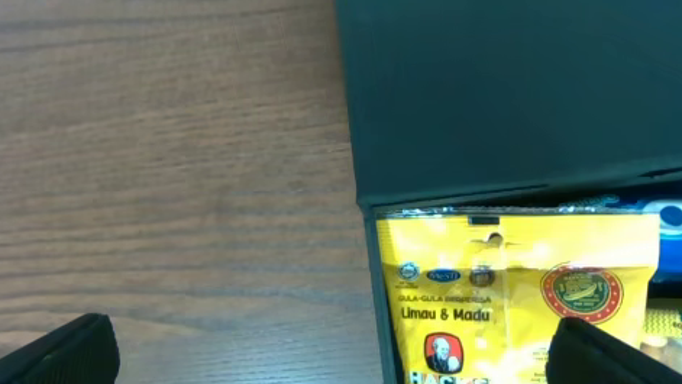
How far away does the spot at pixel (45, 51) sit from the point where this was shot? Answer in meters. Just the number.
0.307
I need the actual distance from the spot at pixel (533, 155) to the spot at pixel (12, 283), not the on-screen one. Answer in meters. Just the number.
0.314
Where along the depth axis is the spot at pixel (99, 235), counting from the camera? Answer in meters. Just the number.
0.292
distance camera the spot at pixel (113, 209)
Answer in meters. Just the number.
0.293
